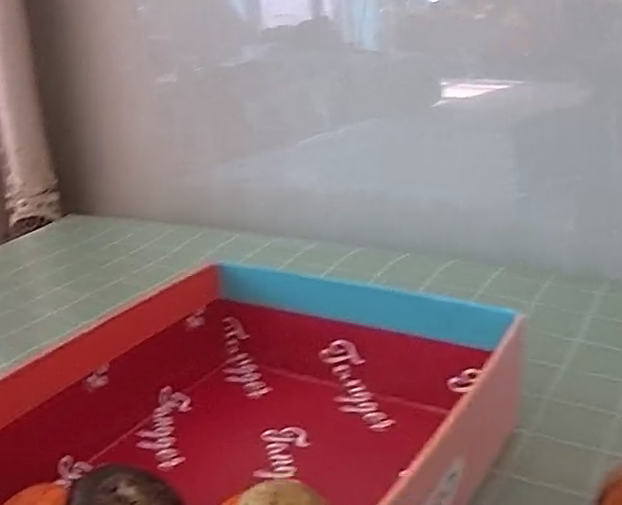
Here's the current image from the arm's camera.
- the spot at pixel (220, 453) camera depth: 305 millimetres
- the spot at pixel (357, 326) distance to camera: 341 millimetres
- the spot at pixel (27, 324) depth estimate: 465 millimetres
